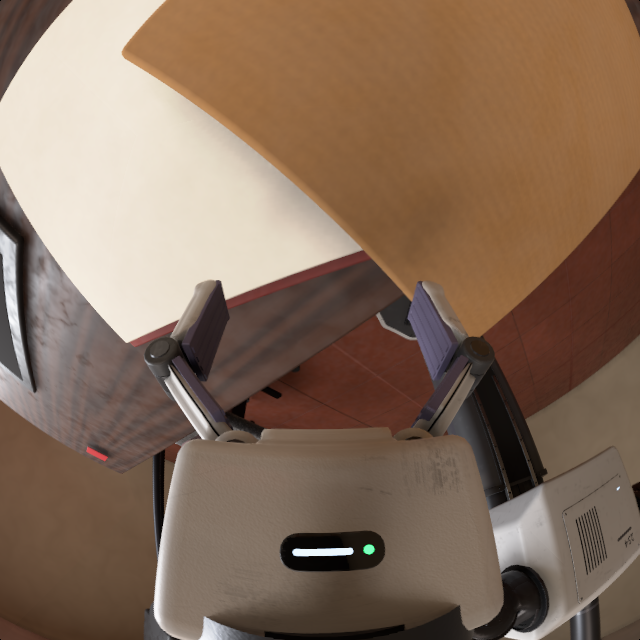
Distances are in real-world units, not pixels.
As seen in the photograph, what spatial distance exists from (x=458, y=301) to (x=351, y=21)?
0.654ft

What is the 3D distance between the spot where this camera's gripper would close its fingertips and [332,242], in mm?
81

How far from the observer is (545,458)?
1972mm

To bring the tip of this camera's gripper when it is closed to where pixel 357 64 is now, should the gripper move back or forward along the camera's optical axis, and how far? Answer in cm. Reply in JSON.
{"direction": "back", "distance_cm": 4.7}

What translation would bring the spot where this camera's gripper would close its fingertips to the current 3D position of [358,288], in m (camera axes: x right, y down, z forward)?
(0.040, -0.021, 0.139)

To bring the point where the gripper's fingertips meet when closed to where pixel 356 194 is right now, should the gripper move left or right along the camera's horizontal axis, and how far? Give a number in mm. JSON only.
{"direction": "right", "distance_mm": 20}

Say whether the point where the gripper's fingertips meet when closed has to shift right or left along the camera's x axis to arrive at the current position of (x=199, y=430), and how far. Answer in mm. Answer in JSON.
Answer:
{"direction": "left", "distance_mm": 38}

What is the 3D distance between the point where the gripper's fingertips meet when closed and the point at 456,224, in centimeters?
10.2

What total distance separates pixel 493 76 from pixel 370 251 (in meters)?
0.142

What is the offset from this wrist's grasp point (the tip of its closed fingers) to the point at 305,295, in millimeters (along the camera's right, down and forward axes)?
(-15, -14, 144)

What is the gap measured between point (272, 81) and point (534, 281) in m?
0.253

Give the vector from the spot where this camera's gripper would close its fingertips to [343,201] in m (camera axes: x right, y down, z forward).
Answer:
(0.013, -0.052, 0.000)

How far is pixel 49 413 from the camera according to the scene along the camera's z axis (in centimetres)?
56.2

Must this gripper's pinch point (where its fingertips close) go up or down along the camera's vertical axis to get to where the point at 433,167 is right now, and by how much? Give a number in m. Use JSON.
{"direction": "up", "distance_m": 0.075}

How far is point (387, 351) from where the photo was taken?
58.42 inches

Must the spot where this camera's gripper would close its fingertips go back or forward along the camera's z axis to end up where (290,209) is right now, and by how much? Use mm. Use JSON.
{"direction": "forward", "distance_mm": 46}

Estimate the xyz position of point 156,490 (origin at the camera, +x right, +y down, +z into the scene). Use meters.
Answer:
(-0.850, 0.887, 1.042)

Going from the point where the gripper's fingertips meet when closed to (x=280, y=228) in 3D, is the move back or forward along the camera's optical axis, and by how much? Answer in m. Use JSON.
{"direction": "forward", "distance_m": 0.056}

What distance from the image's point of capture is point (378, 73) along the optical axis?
9.3cm

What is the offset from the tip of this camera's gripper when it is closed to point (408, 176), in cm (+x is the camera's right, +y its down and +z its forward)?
(4.9, -6.8, -0.5)
